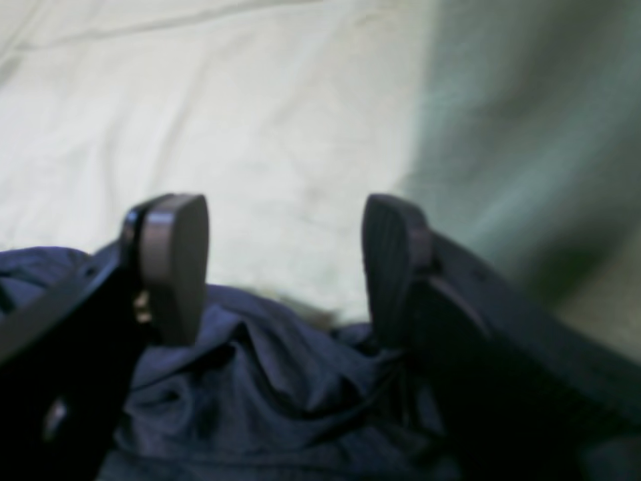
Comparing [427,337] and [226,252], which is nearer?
[427,337]

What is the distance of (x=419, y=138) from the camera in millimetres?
220

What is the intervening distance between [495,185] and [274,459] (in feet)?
0.56

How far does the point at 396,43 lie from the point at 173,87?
0.588 feet

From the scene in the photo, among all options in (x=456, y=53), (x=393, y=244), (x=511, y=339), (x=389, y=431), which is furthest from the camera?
(x=456, y=53)

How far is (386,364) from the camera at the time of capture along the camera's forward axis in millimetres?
159

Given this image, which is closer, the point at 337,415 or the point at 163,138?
the point at 337,415

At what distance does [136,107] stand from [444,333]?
0.32 m

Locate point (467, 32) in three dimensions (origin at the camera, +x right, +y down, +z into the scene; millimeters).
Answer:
(88, -126, 231)

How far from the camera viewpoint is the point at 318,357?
166 millimetres

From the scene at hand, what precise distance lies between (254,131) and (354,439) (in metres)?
0.20

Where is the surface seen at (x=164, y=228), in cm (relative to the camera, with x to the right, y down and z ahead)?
(-3.5, -0.3, 7.8)

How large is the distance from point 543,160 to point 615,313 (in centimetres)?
7.8

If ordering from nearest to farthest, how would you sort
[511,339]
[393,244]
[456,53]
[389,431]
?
[511,339], [393,244], [389,431], [456,53]

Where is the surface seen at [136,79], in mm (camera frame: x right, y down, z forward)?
(-166, -145, 313)

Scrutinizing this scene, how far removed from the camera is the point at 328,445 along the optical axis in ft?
0.51

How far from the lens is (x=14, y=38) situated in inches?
16.20

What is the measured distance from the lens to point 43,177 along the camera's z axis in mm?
315

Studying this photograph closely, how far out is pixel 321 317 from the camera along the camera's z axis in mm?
206

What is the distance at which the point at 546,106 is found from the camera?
205mm

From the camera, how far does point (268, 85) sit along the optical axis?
265mm

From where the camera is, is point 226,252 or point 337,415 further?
point 226,252

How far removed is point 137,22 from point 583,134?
1.227ft
